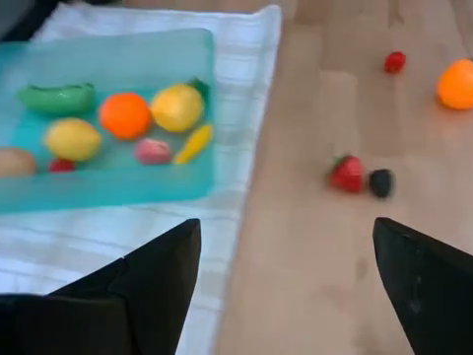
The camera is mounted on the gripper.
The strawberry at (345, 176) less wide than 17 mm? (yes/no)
No.

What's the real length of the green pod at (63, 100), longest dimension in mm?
82 mm.

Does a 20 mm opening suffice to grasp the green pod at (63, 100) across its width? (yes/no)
No.

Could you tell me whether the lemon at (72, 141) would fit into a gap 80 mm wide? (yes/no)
Yes.

